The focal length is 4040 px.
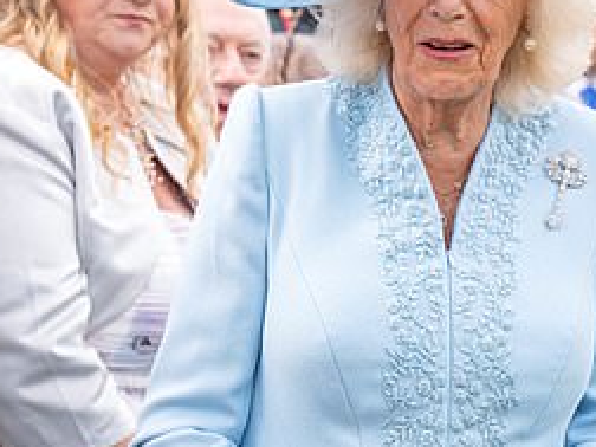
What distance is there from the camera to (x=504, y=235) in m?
5.39

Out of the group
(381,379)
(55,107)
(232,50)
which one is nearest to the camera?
(381,379)

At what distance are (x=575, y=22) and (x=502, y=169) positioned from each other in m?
0.24

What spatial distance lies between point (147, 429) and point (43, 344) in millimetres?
799

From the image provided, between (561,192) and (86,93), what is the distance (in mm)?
1562

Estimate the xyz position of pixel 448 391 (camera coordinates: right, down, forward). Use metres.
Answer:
(0.20, 0.22, 5.27)

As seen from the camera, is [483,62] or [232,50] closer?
[483,62]

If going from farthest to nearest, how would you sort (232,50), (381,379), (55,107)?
(232,50) → (55,107) → (381,379)

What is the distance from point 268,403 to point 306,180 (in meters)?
0.32

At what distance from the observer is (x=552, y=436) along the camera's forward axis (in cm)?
539

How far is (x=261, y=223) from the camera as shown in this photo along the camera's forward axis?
5.38 metres

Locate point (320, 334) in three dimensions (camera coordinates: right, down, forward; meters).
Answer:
(0.03, 0.14, 5.24)

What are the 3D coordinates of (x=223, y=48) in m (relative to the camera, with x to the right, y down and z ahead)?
(-0.15, -0.36, 8.39)

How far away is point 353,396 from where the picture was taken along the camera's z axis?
5.24 meters

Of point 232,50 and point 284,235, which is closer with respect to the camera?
point 284,235

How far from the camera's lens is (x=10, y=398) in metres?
6.11

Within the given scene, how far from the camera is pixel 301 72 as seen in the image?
817 cm

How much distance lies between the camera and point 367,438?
17.2ft

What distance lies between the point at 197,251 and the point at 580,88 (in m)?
7.35

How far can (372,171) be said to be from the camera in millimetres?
5425

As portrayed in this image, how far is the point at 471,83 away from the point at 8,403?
3.47 feet

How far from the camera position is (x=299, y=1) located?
222 inches
